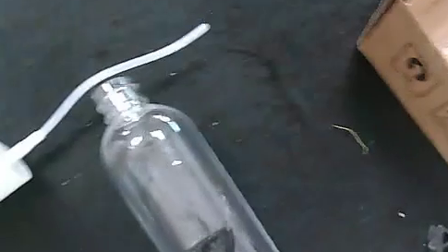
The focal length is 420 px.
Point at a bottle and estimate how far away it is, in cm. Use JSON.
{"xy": [168, 174], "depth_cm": 17.9}
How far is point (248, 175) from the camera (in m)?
0.214
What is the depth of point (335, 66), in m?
0.229
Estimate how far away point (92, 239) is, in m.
0.199
